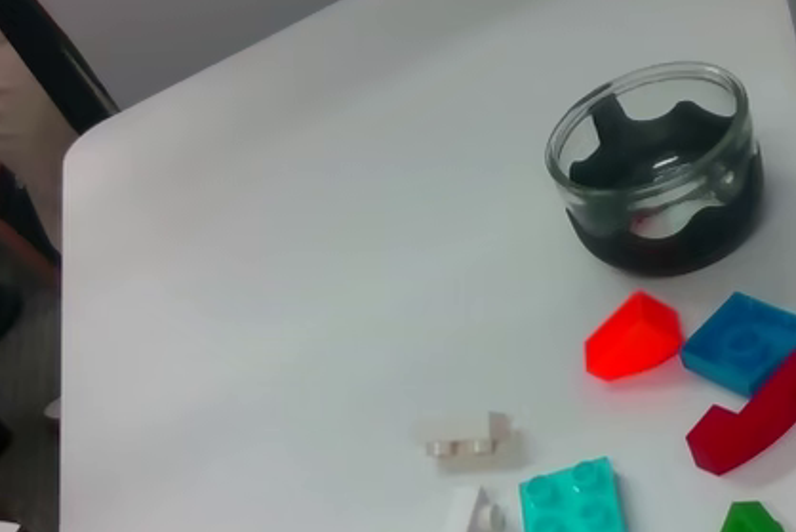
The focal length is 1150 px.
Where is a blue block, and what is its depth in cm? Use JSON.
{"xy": [572, 506], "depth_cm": 37.4}
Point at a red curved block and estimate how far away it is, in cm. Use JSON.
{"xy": [724, 439], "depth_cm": 36.5}
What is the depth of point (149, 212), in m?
0.624
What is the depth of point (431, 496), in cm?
41.1
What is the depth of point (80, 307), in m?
0.584
